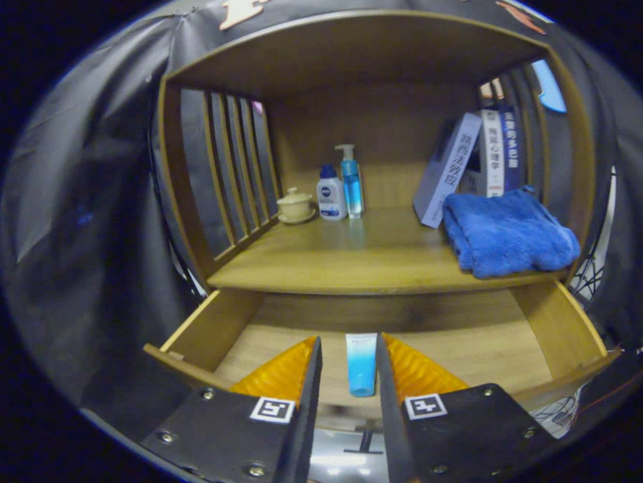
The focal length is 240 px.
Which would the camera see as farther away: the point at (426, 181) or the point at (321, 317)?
The point at (426, 181).
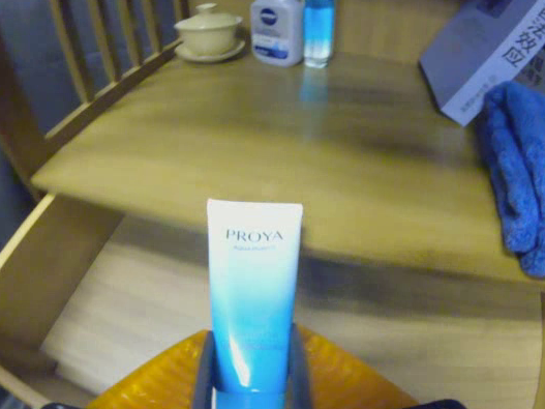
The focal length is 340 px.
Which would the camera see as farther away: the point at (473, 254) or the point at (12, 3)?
The point at (12, 3).
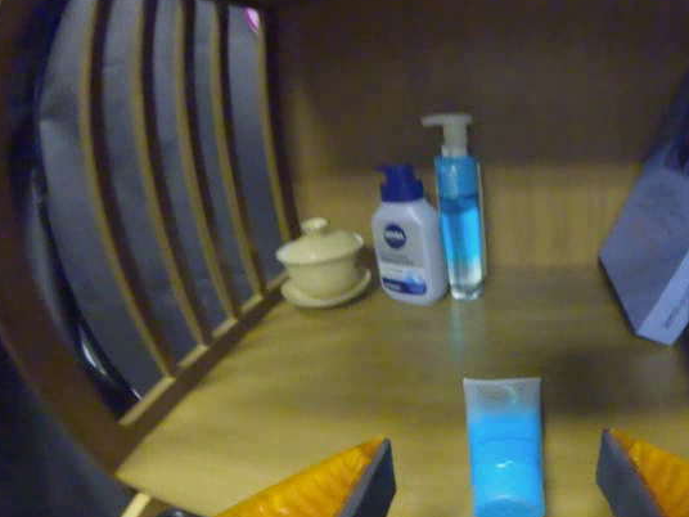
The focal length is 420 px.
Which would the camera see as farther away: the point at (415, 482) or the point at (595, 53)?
The point at (595, 53).
